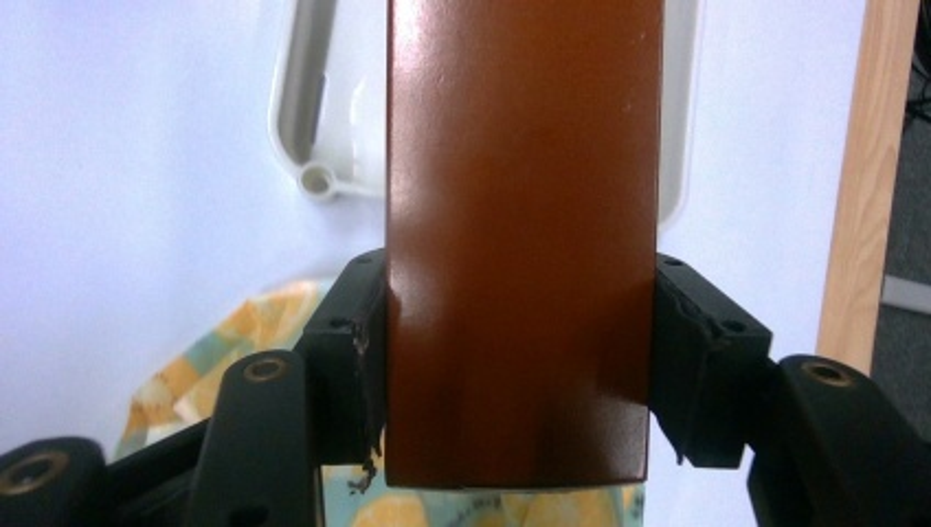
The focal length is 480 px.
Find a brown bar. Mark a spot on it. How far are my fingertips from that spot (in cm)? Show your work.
Where the fingertips would meet: pixel (502, 291), depth ≈ 11.2 cm
Brown bar: pixel (525, 91), depth ≈ 7.7 cm
Ahead = object depth - fingertip depth = 7.7 - 11.2 = -3.5 cm
Right of the fingertips ≈ 0.1 cm
Down from the fingertips ≈ -3.4 cm
Total distance = √(ahead² + right² + down²) = √((-3.5)² + 0.1² + (-3.4)²) = 4.9 cm
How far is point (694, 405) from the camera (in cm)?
6.9
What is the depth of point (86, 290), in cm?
21.7
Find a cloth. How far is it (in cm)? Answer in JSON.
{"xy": [176, 400], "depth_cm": 21.6}
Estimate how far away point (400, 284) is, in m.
0.079
